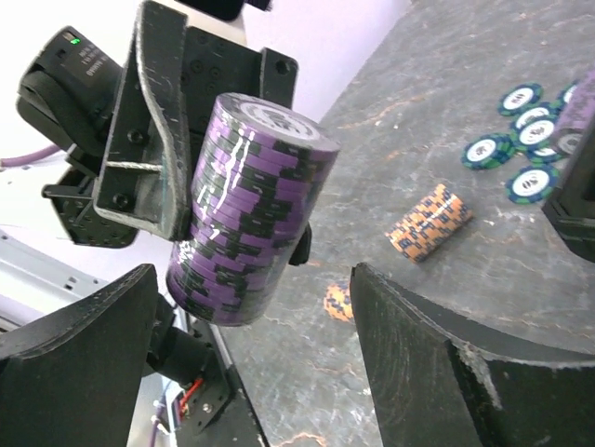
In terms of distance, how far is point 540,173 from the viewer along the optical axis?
1.154 feet

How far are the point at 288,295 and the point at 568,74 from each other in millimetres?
367

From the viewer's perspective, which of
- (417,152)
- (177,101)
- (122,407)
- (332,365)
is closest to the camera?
(122,407)

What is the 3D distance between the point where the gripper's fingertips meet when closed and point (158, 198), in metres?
0.047

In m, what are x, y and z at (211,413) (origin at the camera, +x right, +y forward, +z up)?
(-0.102, 0.464, -0.224)

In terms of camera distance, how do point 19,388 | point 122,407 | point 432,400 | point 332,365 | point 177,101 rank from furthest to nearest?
point 332,365 → point 177,101 → point 122,407 → point 432,400 → point 19,388

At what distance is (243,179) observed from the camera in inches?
4.39

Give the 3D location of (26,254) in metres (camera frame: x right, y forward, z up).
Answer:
(-0.301, 0.416, -0.035)

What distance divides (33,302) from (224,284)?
0.401m

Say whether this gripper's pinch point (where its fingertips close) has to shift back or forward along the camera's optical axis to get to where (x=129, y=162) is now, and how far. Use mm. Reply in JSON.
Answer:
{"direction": "forward", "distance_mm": 23}

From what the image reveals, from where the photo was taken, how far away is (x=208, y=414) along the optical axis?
1.536 feet

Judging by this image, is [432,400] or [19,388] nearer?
[19,388]

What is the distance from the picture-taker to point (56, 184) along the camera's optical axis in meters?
0.300

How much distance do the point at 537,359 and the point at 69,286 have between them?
47.6cm

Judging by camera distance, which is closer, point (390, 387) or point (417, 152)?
point (390, 387)

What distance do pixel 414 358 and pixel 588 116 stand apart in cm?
30.0

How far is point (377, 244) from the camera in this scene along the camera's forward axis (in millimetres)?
448

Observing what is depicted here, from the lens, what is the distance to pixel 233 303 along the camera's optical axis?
131 mm

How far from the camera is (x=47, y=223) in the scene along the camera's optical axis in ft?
1.022

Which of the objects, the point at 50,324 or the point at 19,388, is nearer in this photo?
the point at 19,388

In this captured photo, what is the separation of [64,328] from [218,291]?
5.3 centimetres

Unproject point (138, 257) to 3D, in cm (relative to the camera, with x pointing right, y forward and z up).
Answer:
(-31.9, 77.6, -6.8)

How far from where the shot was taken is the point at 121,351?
0.104m

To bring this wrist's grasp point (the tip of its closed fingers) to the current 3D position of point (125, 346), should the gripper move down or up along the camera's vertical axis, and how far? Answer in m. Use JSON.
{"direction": "down", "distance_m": 0.017}

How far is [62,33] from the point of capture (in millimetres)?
228

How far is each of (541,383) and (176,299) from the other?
10.9 cm

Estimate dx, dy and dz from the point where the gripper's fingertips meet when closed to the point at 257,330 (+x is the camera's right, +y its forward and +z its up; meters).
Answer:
(-0.035, 0.365, -0.120)
